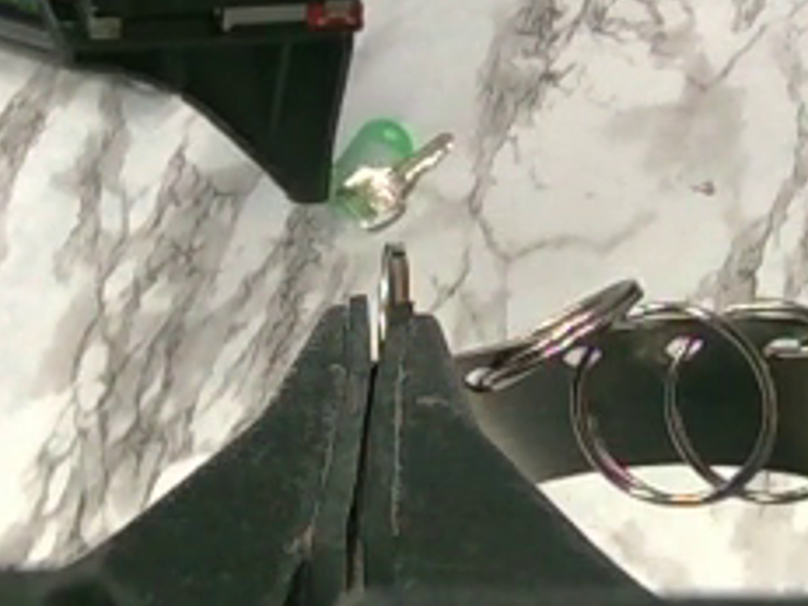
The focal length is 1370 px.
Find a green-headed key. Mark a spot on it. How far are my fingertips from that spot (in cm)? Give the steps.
Where the fingertips would meet: pixel (384, 347), depth ≈ 14.9 cm
Green-headed key: pixel (376, 159), depth ≈ 55.7 cm
Ahead = object depth - fingertip depth = 55.7 - 14.9 = 40.8 cm
Right of the fingertips ≈ -2.1 cm
Down from the fingertips ≈ -2.5 cm
Straight-line distance = √(ahead² + right² + down²) = √(40.8² + (-2.1)² + (-2.5)²) = 40.9 cm
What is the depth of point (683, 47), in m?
0.539
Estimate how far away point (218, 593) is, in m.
0.076
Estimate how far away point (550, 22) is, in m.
0.579
